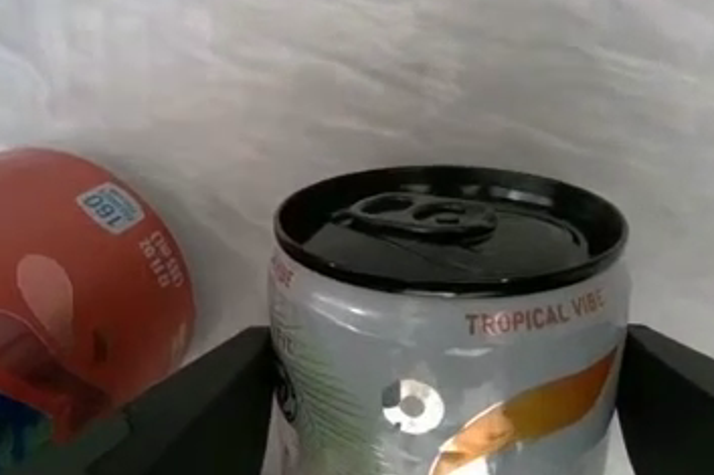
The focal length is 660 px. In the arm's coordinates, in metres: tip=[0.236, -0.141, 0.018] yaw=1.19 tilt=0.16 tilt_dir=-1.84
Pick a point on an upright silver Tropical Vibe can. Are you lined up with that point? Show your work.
Upright silver Tropical Vibe can: pixel (443, 397)
Where the gripper would land: (434, 353)
Gap right in the picture ≈ 0.003 m
Gap up in the picture ≈ 0.009 m, ignoring height (the point only appears below the landing spot because of the viewpoint)
Picture right, in the arm's axes = (cos(yaw), sin(yaw)) = (cos(1.19), sin(1.19)) = (0.372, 0.928)
Picture up, in the arm's axes = (-sin(yaw), cos(yaw)) = (-0.928, 0.372)
Move = gap right · picture right + gap up · picture up = 0.003 · (0.372, 0.928) + 0.009 · (-0.928, 0.372) = (-0.007, 0.006) m
New position = tip + move = (0.236, -0.141) + (-0.007, 0.006) = (0.229, -0.135) m
Length of the move = √((-0.007)² + 0.006²) = 0.009 m
Lined up (within 0.02 m)? 0.009 < 0.02, so yes
